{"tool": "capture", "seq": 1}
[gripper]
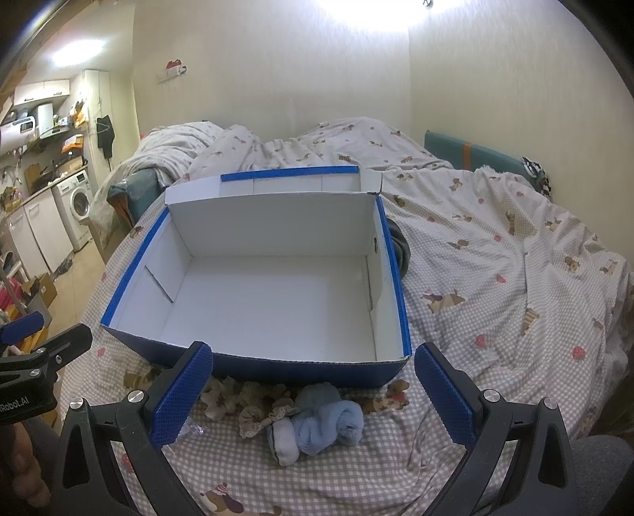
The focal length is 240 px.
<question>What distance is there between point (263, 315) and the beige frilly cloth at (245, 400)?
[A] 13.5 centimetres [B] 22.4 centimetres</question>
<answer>A</answer>
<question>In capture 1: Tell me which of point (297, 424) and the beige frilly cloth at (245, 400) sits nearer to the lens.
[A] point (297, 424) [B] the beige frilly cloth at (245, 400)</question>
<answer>A</answer>
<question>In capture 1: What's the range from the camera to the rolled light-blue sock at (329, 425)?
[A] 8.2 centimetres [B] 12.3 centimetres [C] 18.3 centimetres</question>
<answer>C</answer>
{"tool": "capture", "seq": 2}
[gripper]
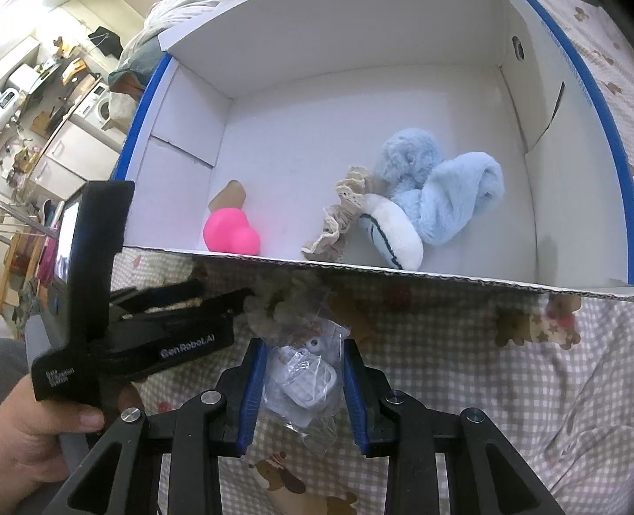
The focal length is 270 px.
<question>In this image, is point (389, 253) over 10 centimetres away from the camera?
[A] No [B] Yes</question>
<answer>B</answer>
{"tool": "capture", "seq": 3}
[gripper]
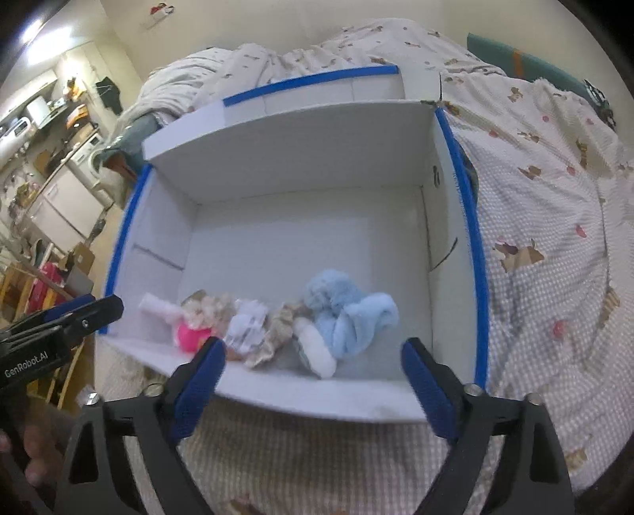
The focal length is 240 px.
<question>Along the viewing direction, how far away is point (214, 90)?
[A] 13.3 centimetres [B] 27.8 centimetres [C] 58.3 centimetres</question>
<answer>C</answer>
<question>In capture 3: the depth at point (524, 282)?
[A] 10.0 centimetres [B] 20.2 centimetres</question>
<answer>B</answer>
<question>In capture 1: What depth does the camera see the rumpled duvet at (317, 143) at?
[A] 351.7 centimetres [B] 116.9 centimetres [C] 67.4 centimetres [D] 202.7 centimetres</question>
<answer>B</answer>
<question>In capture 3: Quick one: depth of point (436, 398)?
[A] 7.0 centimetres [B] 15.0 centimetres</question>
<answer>A</answer>
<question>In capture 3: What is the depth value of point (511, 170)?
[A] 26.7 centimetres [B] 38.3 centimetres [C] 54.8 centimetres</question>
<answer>A</answer>
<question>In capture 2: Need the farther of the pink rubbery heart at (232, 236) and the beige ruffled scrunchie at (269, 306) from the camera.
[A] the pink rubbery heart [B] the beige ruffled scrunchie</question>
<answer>A</answer>
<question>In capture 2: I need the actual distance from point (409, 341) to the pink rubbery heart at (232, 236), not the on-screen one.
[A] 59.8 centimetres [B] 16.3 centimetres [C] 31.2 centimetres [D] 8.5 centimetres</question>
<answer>B</answer>
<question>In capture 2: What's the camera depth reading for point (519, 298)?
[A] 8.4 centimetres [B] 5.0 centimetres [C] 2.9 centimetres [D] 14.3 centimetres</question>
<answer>D</answer>
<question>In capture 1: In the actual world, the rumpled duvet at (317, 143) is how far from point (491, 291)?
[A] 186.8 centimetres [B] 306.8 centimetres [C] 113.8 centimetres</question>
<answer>C</answer>
